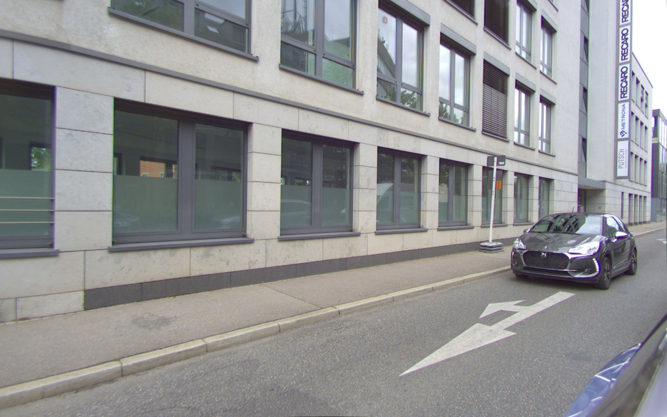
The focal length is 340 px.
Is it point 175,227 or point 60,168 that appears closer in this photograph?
point 60,168

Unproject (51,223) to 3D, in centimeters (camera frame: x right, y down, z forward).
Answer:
(-358, 24, 444)

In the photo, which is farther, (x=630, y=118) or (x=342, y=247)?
(x=630, y=118)

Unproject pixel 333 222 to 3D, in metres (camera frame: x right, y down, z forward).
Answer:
(0.10, 0.39, 7.58)

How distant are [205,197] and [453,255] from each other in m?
7.17

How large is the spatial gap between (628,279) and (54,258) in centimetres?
1045

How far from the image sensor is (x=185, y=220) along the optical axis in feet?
18.1

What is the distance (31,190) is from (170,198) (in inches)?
65.1

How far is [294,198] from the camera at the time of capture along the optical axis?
6.92 meters

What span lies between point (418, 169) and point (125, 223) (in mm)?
7455

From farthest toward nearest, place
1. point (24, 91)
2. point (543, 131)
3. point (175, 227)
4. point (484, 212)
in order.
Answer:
point (543, 131) → point (484, 212) → point (175, 227) → point (24, 91)

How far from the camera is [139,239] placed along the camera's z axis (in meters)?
5.09

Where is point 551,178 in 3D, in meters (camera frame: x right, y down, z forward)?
(10.71, -1.23, 16.61)

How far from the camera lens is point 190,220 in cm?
556

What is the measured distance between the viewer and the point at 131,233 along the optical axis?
503 centimetres

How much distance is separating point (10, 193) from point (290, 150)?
23.0 ft

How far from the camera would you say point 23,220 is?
4334 millimetres

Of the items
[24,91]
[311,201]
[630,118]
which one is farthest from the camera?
[630,118]

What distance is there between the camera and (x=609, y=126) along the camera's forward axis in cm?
2362

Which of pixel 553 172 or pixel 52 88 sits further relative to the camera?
pixel 553 172

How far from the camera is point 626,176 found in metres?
25.0

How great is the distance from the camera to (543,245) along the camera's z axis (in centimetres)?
693

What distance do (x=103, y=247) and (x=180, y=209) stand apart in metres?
1.18
